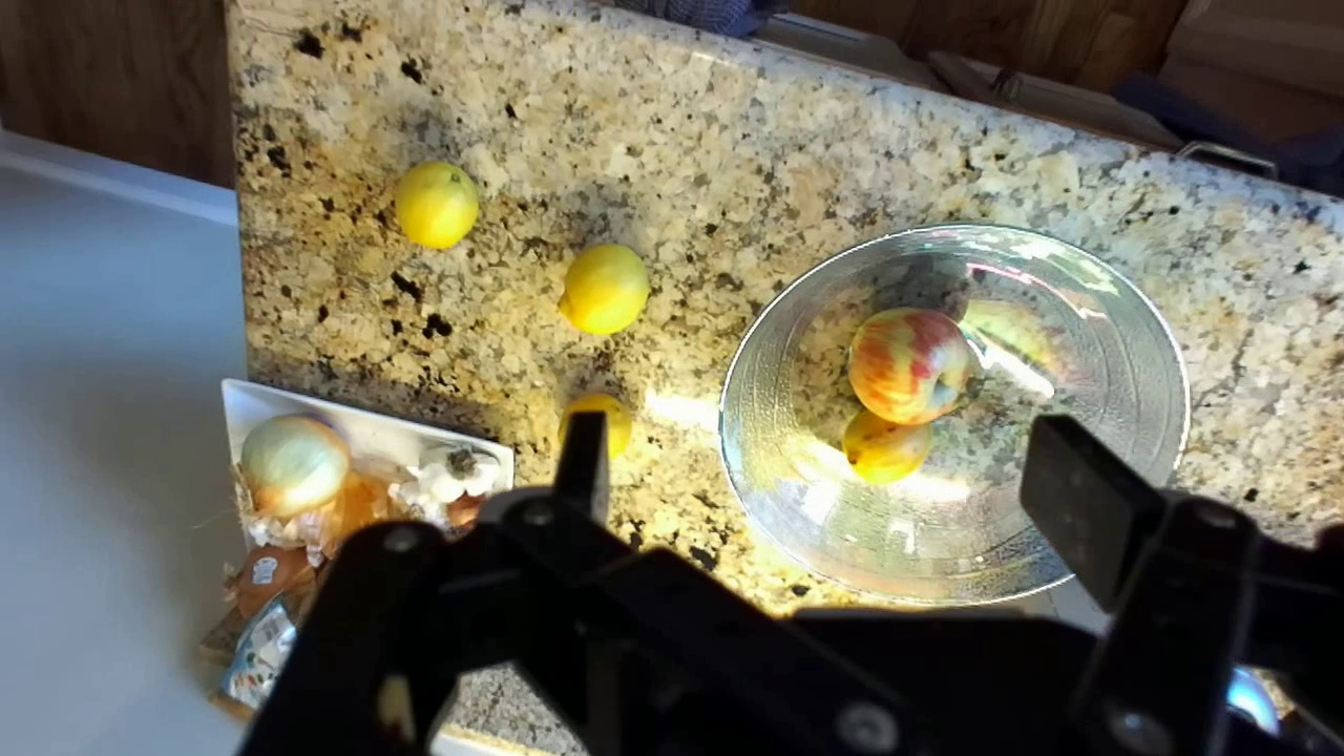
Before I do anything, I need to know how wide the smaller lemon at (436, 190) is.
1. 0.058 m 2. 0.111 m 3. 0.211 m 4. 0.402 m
1.
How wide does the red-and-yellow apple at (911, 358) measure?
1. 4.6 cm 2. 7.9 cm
2.
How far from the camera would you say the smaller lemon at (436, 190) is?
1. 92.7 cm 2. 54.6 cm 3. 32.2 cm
2.
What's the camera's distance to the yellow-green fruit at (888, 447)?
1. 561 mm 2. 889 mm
1.
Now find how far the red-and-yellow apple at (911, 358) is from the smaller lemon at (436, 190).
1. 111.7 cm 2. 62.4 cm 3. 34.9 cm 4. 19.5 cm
3.
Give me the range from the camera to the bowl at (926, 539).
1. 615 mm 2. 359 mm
1.
